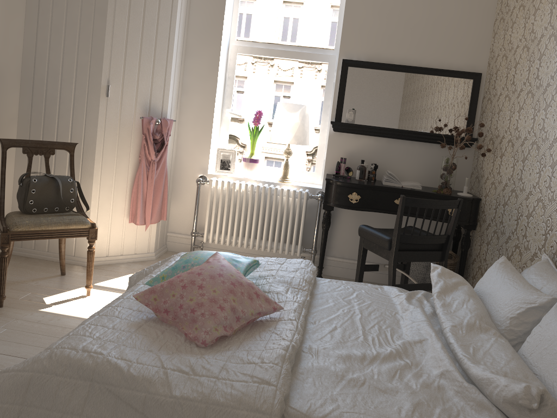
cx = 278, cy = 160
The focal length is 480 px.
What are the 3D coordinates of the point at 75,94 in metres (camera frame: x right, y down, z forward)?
(-1.43, -0.47, 3.38)

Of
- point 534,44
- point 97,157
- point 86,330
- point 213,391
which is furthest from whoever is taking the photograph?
point 97,157

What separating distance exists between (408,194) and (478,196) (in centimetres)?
51

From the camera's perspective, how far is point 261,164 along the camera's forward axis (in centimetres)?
417

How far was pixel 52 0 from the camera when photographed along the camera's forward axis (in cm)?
336

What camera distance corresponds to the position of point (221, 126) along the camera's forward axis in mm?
4206

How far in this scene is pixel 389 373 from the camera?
144cm

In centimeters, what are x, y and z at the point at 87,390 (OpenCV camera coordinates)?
(-50, 60, 125)

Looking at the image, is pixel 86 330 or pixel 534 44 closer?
pixel 86 330

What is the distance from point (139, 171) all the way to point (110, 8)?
1.16 m

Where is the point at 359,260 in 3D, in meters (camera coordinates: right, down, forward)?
(0.53, 0.66, 3.14)

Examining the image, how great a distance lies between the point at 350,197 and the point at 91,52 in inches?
82.0

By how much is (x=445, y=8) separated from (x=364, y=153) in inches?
49.5

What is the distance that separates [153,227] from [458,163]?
95.5 inches

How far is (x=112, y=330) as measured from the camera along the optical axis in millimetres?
1473

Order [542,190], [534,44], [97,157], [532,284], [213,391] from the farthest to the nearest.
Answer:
[97,157] → [534,44] → [542,190] → [532,284] → [213,391]

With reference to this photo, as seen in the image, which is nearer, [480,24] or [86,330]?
[86,330]

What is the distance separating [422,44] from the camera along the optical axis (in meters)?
3.69

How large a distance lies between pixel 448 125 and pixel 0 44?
3239 mm

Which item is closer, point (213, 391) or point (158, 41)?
point (213, 391)

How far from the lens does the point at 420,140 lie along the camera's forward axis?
3.72 metres

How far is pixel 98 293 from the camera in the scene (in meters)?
3.01

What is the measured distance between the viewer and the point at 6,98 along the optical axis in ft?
10.9
